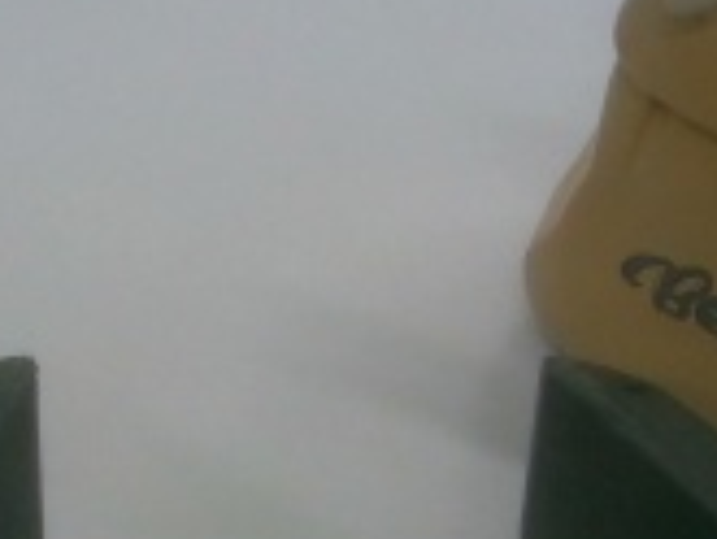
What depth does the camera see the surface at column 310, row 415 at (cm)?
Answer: 18.2 cm
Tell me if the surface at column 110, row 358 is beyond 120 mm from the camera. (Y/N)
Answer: Y
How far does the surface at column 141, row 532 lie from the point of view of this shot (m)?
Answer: 0.160 m
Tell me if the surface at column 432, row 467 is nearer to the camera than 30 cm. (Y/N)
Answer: Y
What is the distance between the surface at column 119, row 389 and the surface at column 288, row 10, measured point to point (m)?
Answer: 0.162 m
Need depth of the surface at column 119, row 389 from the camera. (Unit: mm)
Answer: 185 mm
